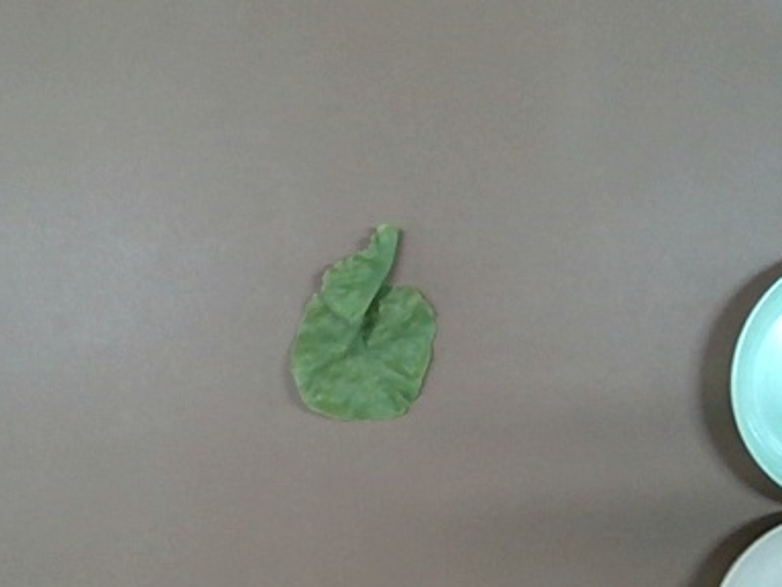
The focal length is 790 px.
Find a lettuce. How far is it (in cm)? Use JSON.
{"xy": [367, 335], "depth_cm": 59.7}
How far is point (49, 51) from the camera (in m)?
0.58
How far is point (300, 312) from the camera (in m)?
0.60
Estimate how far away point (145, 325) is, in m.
0.60
